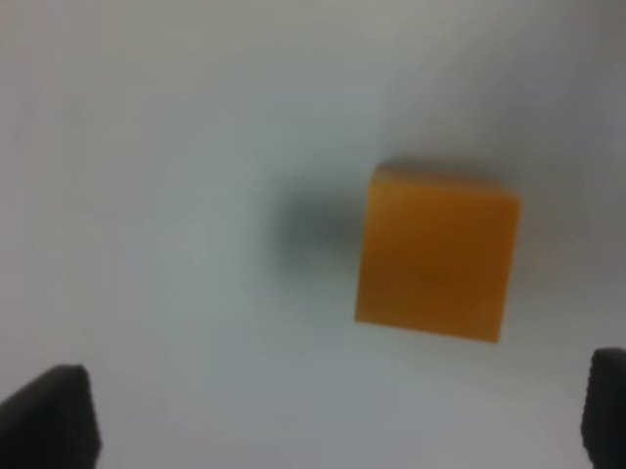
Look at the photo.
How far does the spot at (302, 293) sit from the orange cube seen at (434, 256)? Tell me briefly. Going straight from the orange cube seen at (434, 256) to the spot at (302, 293) covers 5.1 cm.
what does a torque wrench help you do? it helps you tighten a bolt or nut to a specific amount of torque.
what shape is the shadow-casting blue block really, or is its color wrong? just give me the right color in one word orange
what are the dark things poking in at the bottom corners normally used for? they look like gripper fingertips, which are normally used for grasping and holding objects.
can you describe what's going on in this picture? a small block sits by itself on a plain pale surface, seen from above and a bit blurry. dark rounded tips, probably the gripper's fingers, show at the lower left and right edges. there are soft shadows around the block and toward the upper right.
